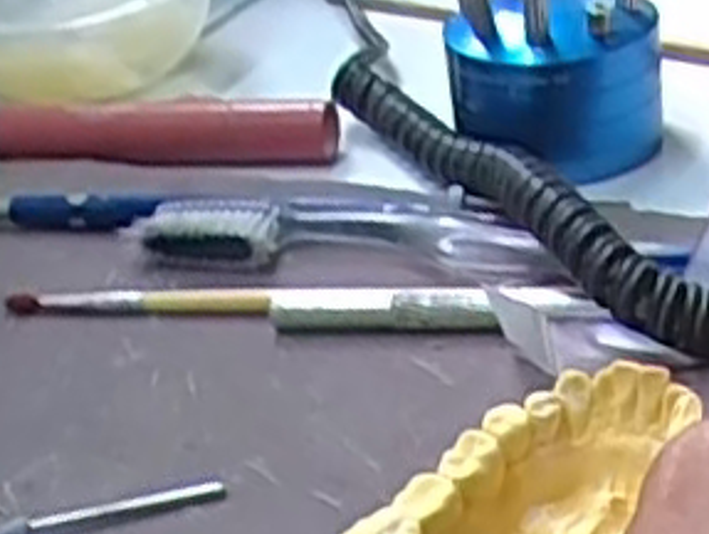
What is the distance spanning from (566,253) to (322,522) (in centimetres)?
8.2

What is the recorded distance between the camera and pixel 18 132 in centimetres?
43.0

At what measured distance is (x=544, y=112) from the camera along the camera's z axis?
370mm

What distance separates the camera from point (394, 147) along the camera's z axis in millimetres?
399

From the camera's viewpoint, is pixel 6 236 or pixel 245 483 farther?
pixel 6 236

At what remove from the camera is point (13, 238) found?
0.39 meters

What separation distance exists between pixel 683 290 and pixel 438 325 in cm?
5.6

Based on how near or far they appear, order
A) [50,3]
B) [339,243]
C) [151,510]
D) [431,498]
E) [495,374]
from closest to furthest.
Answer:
[431,498], [151,510], [495,374], [339,243], [50,3]

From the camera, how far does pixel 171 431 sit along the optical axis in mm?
300

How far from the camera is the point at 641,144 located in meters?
0.37

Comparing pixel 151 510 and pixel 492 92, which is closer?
pixel 151 510

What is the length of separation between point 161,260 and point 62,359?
0.04 m

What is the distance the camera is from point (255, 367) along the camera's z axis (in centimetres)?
31.6

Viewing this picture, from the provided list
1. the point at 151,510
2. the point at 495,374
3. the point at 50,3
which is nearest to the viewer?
the point at 151,510

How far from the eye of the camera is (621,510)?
237 millimetres

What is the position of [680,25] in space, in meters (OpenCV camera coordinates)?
(0.144, -0.107, 0.617)

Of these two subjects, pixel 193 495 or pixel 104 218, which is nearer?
pixel 193 495

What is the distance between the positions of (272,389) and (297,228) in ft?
0.21

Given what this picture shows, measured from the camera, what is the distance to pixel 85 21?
1.423ft

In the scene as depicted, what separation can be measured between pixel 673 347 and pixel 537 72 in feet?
0.32

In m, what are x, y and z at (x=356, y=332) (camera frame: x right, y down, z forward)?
(0.001, 0.015, 0.321)

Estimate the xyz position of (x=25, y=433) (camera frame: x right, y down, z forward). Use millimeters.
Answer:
(-69, 35, 308)

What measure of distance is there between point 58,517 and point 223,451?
1.38 inches
